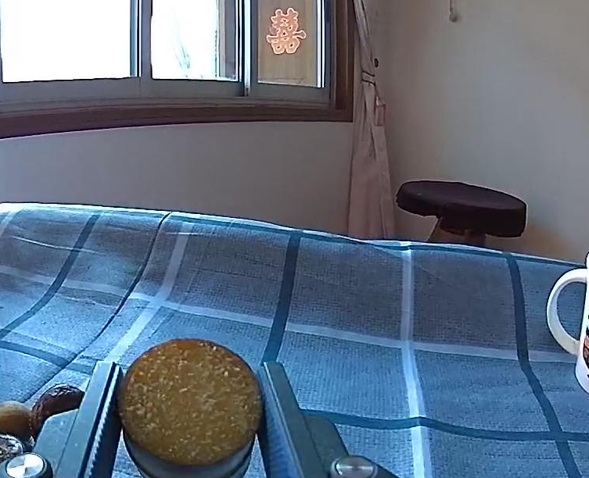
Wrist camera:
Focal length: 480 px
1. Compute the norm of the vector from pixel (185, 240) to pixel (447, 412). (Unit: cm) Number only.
28
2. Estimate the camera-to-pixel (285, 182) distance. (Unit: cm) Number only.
212
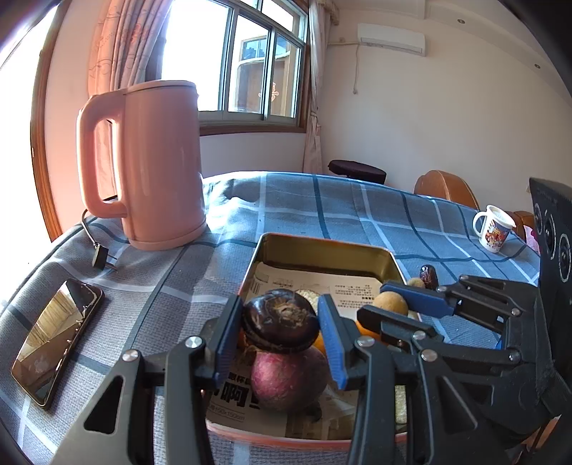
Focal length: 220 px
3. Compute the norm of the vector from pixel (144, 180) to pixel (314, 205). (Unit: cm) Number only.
29
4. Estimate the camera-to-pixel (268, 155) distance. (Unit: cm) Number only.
177
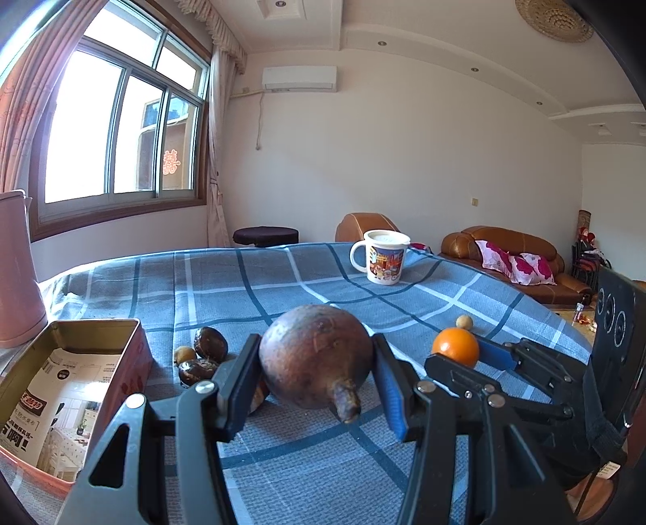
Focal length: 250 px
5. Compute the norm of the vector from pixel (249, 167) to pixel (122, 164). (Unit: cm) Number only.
147
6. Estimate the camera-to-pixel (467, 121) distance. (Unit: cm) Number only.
212
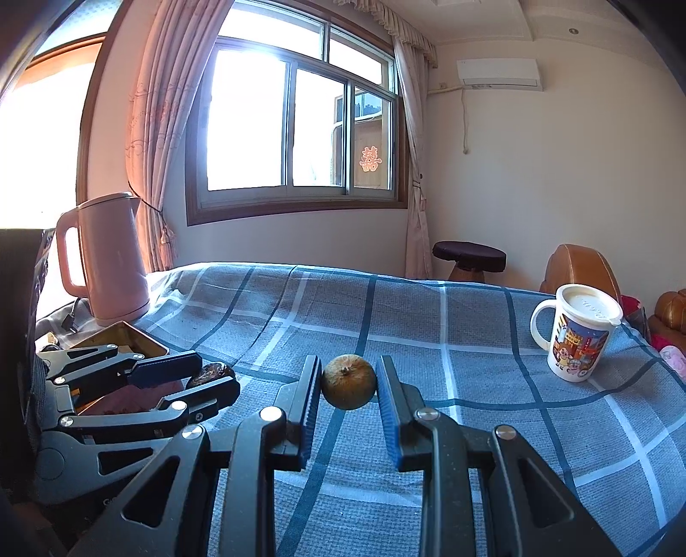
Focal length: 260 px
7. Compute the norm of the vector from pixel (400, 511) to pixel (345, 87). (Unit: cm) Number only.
219
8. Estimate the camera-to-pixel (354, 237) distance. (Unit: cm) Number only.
189
